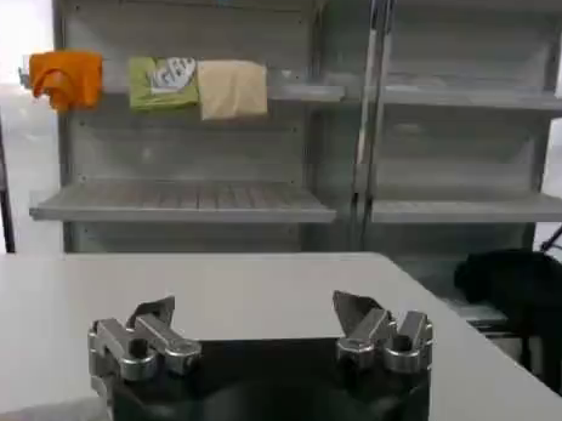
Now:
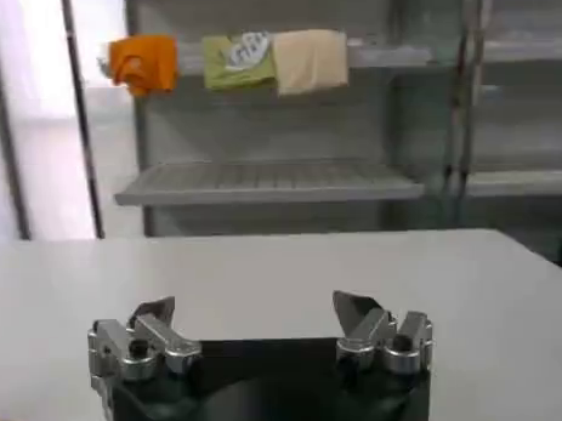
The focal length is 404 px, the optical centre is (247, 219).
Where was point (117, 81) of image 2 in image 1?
[36, 94]
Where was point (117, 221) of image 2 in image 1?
[34, 236]
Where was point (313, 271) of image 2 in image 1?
[210, 288]
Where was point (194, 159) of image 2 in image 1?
[119, 176]
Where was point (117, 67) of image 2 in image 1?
[37, 79]
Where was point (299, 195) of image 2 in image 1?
[219, 216]
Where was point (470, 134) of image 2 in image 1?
[373, 166]
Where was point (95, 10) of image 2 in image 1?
[21, 18]
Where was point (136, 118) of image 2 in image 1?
[59, 132]
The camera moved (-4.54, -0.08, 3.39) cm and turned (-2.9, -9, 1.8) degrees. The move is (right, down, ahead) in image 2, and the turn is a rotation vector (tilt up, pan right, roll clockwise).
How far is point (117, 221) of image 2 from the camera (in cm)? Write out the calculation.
Match in image 1: (34, 236)
Lens distortion: small
Corrected for the turn = (34, 236) rotated by (2.9, 9, -1.8) degrees = (110, 220)
Parallax in x = 110 - 117 = -7 px, too small to triangulate
Depth by eye ≈ 160.2 cm
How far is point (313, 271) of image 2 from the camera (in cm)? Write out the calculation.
Match in image 1: (210, 288)
Lens distortion: small
Corrected for the turn = (210, 288) rotated by (2.9, 9, -1.8) degrees = (275, 267)
Parallax in x = 275 - 313 = -38 px
Pixels from centre = 275 - 247 = 28 px
Depth = (focal length * move right - pixels from centre * move ahead) / parallax = (404 * (-4.54) - 28 * 3.39) / (-38) = (-1834.16 - 94.92) / (-38) = -1929.08 / (-38) = 50.8 cm
